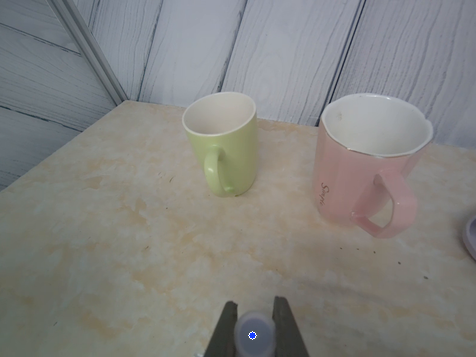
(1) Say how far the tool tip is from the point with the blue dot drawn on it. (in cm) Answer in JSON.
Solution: {"value_cm": 2.2}
